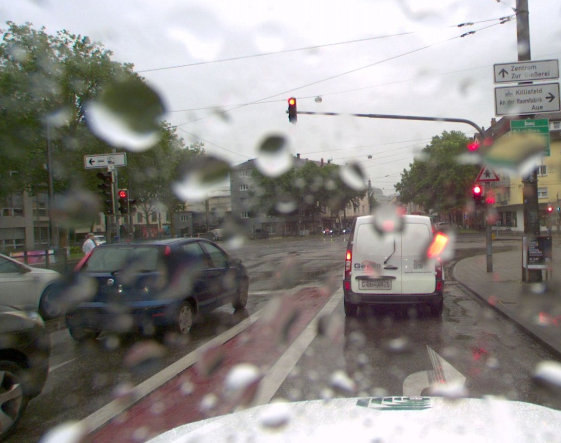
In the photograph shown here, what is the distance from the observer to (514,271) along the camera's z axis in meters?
13.7

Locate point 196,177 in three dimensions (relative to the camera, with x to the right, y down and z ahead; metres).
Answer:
(-13.82, -7.54, 85.10)

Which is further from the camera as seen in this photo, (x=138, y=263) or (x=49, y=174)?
(x=49, y=174)

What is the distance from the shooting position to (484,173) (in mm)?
14178

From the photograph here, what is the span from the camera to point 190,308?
23.2 ft

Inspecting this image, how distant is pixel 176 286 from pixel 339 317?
8.44ft

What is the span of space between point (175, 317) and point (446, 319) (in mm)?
4068

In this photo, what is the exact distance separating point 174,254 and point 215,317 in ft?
3.70

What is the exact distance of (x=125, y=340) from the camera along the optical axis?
21.7 feet

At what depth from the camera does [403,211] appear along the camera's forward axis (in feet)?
23.9

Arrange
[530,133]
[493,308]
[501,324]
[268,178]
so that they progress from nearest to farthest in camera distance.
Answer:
[501,324] → [493,308] → [530,133] → [268,178]

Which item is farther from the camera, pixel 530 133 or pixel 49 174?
pixel 49 174

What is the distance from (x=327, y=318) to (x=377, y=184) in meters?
2.39

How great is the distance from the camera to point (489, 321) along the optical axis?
659cm

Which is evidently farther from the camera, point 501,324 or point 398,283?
point 398,283

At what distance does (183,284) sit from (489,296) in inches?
238

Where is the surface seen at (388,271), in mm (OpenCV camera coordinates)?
(1812, 833, 7287)

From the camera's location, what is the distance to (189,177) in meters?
82.0

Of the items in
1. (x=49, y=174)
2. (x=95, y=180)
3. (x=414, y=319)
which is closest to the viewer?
(x=414, y=319)

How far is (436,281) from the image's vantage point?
23.3 ft

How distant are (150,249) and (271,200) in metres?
74.0

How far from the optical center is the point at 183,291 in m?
6.83

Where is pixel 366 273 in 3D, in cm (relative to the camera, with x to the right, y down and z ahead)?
(147, 87, 742)
